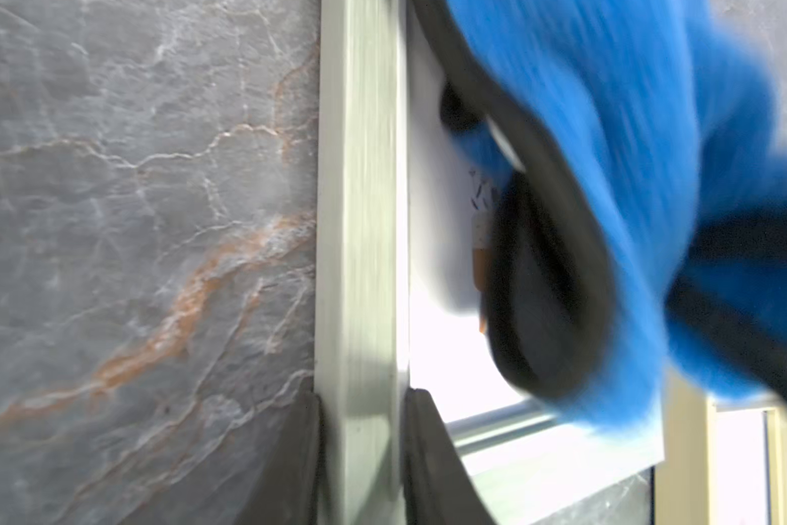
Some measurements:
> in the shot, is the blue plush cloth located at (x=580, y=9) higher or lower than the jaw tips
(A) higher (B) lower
A
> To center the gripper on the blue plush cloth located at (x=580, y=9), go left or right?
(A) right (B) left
A
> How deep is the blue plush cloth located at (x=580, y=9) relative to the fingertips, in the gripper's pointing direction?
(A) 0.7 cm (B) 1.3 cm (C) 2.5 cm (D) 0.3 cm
C
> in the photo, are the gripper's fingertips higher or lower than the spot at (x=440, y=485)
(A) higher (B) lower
A
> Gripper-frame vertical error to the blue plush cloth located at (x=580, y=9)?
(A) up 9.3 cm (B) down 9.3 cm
A
